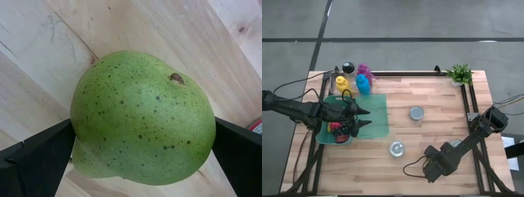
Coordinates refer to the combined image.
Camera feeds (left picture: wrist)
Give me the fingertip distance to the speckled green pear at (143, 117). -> Roughly 0.034 m
